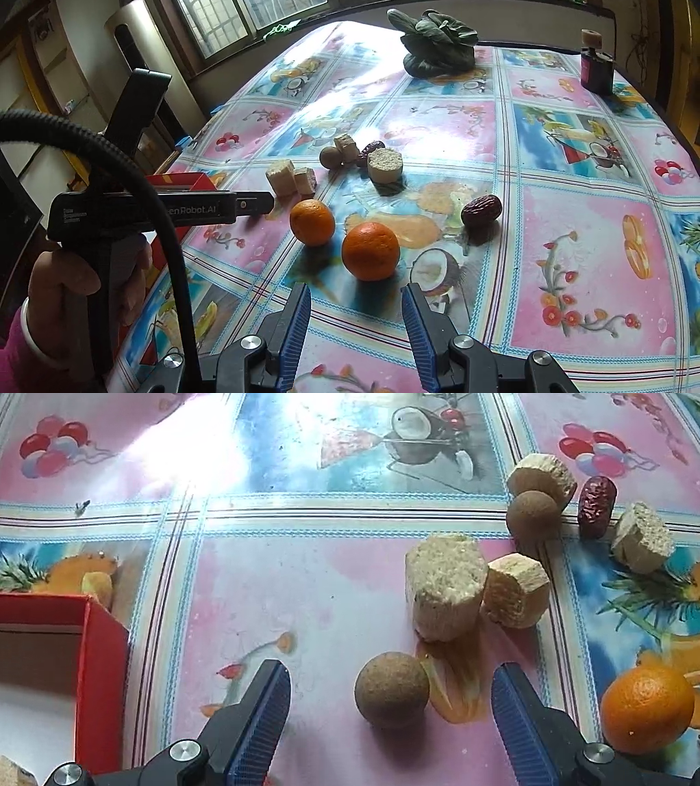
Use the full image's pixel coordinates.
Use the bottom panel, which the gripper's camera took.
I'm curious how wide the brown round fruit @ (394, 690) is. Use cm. 2.2 centimeters
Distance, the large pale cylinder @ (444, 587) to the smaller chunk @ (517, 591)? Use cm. 2.6 centimeters
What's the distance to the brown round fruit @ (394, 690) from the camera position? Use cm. 11.8 centimeters
